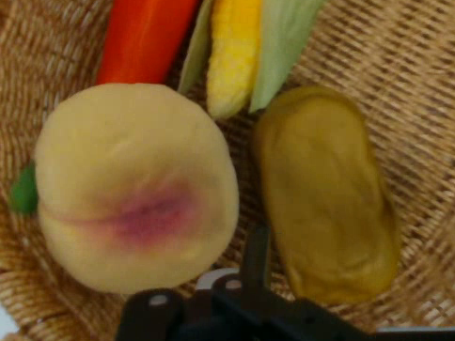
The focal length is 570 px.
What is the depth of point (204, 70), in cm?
25.8
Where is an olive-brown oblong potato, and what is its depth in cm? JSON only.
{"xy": [325, 193], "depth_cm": 24.5}
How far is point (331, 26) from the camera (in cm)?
28.9
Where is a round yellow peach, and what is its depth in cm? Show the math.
Pixel: (136, 184)
Opposite edges: (37, 193), (237, 183)
Size in pixels = sqrt((237 - 37)^2 + (193 - 183)^2) = 200 px
Physical size: about 6.7 cm
Depth = focal length * physical size / size in pixels = 570 * 6.7 / 200 = 19.1 cm
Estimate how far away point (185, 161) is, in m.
0.199
